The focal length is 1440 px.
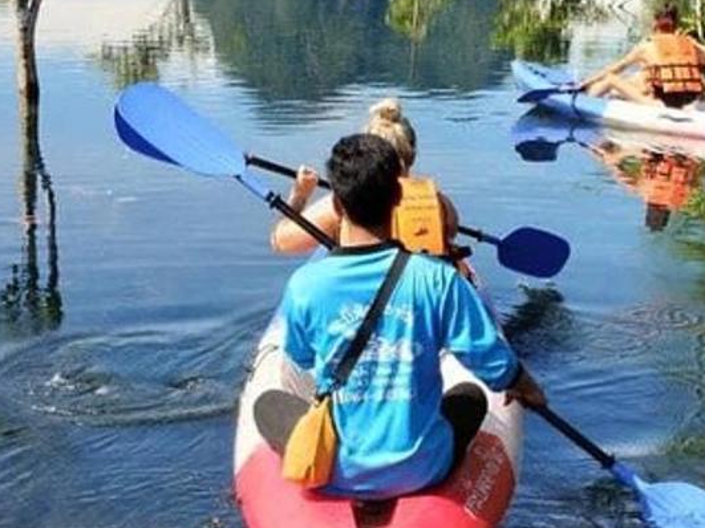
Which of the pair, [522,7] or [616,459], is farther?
[522,7]

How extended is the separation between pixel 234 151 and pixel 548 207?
16.4 feet

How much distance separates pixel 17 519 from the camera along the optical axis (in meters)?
5.71

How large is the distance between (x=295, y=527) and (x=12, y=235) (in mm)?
6056

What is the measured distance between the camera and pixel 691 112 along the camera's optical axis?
14.8m

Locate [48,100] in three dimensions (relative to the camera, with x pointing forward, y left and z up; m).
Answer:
(16.83, 3.53, 1.91)

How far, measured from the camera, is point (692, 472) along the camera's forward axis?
620 centimetres

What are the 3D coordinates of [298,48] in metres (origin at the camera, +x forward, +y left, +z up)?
(23.25, 0.88, 3.50)

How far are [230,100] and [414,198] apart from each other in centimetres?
1096

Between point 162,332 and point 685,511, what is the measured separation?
11.8 feet

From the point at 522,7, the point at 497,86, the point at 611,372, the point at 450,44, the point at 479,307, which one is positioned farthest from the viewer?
the point at 522,7

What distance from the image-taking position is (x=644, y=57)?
50.9 feet

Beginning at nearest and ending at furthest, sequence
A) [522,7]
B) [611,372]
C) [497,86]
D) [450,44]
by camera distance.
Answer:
[611,372] < [497,86] < [450,44] < [522,7]

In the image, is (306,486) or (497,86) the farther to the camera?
(497,86)

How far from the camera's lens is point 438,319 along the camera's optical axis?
455 cm

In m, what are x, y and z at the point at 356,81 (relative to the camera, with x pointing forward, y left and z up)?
(19.76, -0.06, 2.52)

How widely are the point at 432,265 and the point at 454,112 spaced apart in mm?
12806

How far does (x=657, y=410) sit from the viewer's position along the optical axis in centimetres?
695

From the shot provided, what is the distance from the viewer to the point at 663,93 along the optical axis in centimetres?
1535

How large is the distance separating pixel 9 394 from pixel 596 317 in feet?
11.1

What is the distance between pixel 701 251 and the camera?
1016 centimetres

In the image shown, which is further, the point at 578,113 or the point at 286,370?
the point at 578,113

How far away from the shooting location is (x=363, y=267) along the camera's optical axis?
176 inches
